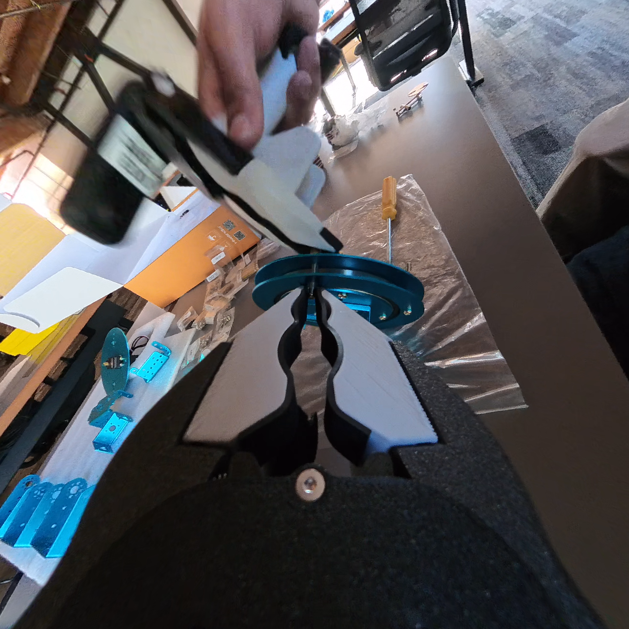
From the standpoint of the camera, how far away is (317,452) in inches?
7.93

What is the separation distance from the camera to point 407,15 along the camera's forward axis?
1574 mm

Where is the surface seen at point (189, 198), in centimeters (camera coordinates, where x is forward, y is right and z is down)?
(72.1, -34.1, -31.6)

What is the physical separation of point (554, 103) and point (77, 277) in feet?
6.871

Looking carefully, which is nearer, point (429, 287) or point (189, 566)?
point (189, 566)

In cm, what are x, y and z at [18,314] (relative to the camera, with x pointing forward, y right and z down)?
(55.4, -62.1, 0.1)

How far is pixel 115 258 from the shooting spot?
2.283ft

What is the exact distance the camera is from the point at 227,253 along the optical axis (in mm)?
488

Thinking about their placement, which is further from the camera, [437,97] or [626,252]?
[437,97]

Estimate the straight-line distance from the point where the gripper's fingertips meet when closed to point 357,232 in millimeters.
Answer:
210

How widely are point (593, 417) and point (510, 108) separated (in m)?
2.065

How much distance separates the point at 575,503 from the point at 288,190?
204mm

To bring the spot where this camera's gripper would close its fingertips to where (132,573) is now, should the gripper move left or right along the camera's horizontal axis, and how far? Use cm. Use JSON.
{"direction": "left", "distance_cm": 2.8}

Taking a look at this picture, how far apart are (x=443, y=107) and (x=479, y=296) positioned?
35.2cm

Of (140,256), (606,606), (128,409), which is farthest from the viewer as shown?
(140,256)

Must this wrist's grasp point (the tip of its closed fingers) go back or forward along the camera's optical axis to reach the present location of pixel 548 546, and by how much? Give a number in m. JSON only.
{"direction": "back", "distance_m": 0.105}

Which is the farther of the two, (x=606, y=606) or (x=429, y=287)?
(x=429, y=287)

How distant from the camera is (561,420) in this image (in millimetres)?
138

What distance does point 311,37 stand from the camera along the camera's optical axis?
175 millimetres

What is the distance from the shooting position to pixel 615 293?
0.262m

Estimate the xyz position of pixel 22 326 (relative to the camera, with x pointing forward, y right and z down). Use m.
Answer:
(0.577, -0.638, 0.027)

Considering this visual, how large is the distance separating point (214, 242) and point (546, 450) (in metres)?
0.492

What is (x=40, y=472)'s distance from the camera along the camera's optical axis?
17.54 inches

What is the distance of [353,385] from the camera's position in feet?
0.256

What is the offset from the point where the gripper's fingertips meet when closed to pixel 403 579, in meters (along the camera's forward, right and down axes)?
(-0.112, 0.014, 0.055)

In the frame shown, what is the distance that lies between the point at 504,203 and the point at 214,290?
42.6cm

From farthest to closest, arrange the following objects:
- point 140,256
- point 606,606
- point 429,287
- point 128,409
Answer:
point 140,256 > point 128,409 > point 429,287 > point 606,606
